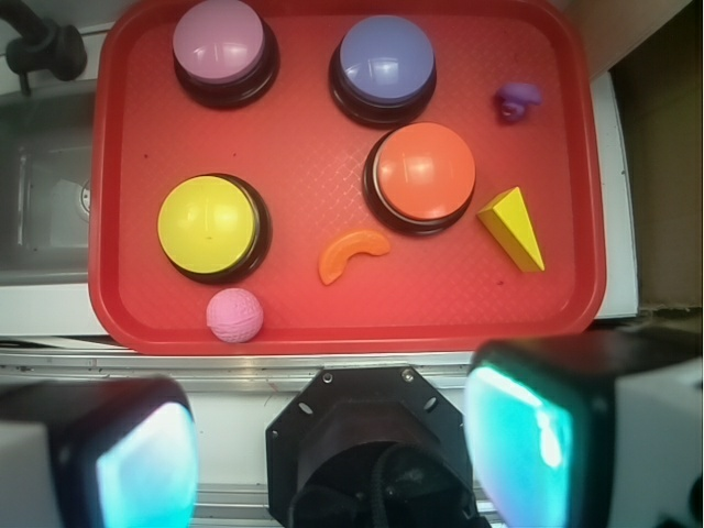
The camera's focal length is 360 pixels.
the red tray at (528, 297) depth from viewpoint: 29.3 centimeters.
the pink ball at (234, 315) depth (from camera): 25.3 centimeters.
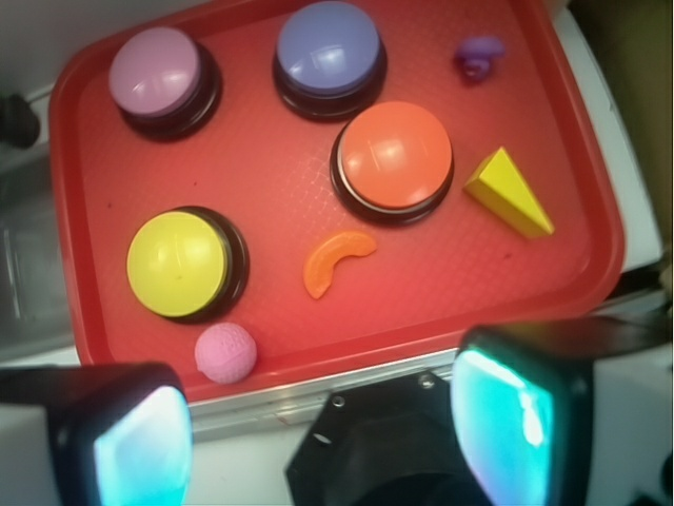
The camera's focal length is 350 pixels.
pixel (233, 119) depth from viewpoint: 26.9 centimeters.
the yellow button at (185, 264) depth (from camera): 22.6 centimeters.
